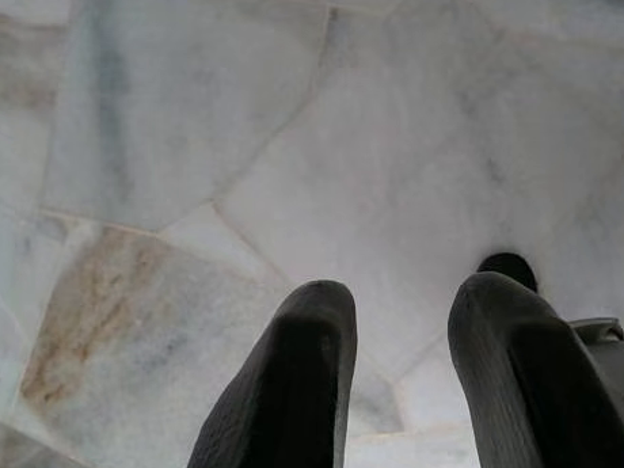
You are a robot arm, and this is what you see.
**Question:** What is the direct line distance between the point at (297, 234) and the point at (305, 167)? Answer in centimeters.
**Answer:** I get 8.4 centimeters.

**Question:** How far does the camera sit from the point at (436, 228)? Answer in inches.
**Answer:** 25.7 inches or so.

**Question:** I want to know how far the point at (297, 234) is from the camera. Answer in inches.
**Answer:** Approximately 27.5 inches.

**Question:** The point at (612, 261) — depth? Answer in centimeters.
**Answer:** Approximately 59.9 centimeters.

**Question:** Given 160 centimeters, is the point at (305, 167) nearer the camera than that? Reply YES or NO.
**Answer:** YES.

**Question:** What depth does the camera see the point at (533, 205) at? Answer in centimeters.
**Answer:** Its depth is about 62.3 centimeters.

